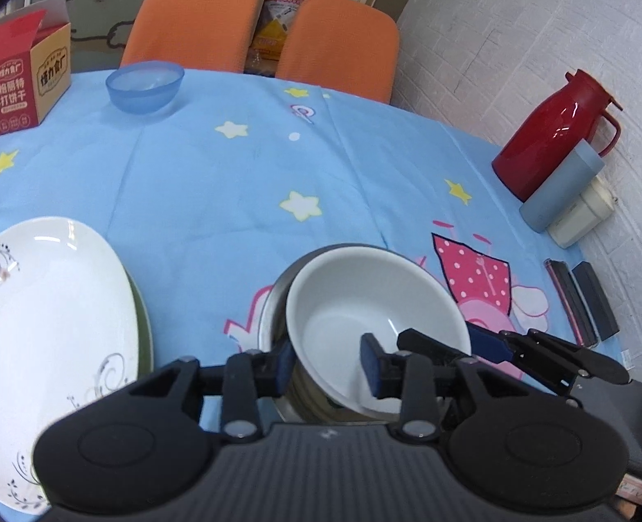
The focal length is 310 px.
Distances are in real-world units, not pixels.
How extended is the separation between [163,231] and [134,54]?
76.0cm

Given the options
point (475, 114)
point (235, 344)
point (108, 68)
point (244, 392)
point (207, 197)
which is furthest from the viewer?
point (108, 68)

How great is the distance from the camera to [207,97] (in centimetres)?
33.4

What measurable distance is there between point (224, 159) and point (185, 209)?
7.5 centimetres

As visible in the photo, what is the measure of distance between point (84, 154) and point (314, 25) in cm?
74.9

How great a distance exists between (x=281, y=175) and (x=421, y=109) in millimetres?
844

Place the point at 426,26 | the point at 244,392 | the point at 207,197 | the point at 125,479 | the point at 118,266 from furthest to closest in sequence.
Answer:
the point at 426,26, the point at 207,197, the point at 118,266, the point at 244,392, the point at 125,479

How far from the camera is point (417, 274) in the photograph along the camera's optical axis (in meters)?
0.18

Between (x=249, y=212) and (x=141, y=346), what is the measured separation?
151 millimetres

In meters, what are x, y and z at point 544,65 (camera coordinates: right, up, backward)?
(0.512, 0.459, -0.450)

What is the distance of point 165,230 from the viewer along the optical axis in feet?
0.69

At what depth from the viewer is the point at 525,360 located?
147 millimetres

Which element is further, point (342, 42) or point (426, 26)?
point (426, 26)

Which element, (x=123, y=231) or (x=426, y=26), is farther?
(x=426, y=26)

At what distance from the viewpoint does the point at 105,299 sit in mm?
130

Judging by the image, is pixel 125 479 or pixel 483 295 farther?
pixel 483 295

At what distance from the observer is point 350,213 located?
28.4 centimetres

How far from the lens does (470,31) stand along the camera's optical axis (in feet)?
2.11

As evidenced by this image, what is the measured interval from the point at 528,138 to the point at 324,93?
37.1cm

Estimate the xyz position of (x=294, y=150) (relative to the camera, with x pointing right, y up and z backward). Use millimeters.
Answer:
(-30, 121, -317)

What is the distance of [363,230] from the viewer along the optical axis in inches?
10.89

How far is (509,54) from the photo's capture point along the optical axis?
53.8cm

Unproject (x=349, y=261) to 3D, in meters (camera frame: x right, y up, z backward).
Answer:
(0.017, 0.000, -0.179)
